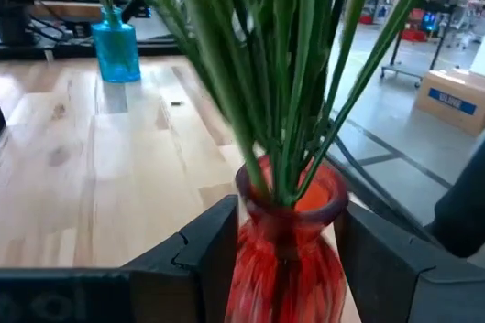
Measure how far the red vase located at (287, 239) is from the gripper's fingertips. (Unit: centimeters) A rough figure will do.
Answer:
2 centimeters.
